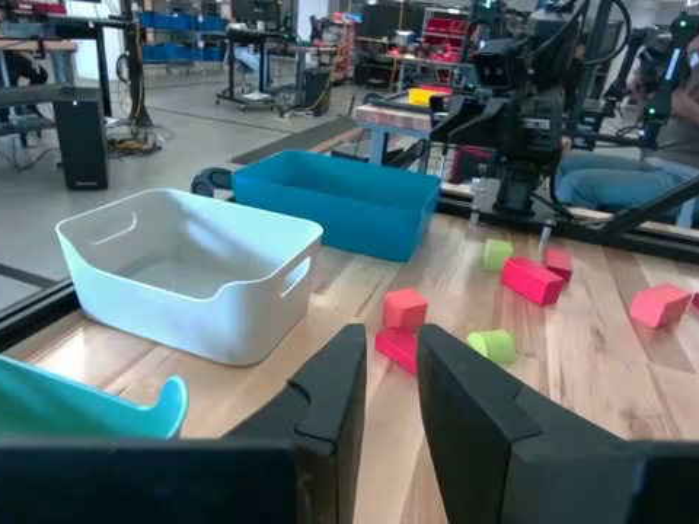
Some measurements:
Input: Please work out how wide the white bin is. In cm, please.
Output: 19.9 centimetres
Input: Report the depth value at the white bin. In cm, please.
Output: 49.8 centimetres
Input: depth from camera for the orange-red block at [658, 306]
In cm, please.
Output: 48.4 centimetres
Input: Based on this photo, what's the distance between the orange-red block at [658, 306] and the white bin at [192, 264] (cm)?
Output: 48.7 centimetres
